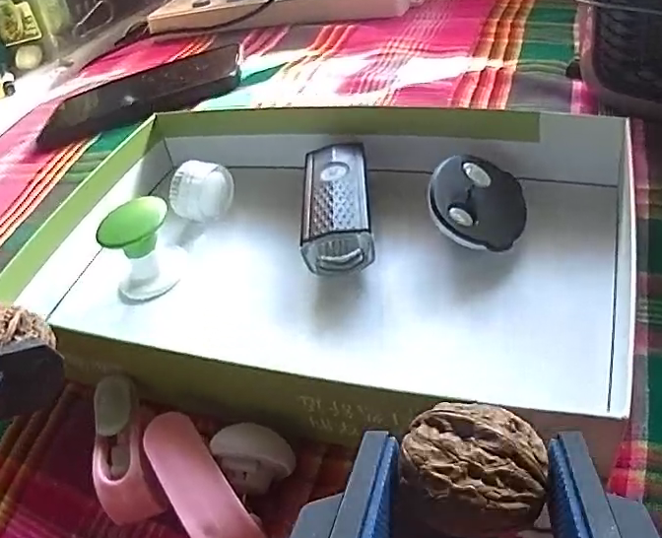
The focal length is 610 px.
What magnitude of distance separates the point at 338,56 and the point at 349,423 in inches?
12.17

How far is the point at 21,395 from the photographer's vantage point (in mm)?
149

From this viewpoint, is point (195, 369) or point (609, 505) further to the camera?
point (195, 369)

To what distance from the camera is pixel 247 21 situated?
50.6 centimetres

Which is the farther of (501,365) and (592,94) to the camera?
(592,94)

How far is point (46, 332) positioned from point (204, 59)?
319 mm

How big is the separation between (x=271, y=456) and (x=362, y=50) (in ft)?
1.06

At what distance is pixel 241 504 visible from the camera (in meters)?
0.16

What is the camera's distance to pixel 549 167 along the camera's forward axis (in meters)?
0.25

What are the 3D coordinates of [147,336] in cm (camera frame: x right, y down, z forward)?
(-7.6, 2.6, 24.0)

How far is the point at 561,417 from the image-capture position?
0.443ft

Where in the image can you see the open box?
[625, 268]

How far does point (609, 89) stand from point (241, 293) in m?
0.21

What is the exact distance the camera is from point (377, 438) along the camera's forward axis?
11.4 centimetres

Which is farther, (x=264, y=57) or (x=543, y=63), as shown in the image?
(x=264, y=57)

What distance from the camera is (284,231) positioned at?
0.882 ft

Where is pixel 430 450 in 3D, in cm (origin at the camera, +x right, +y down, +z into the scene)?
(1.7, 3.3, 10.7)

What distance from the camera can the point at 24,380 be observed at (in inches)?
5.86
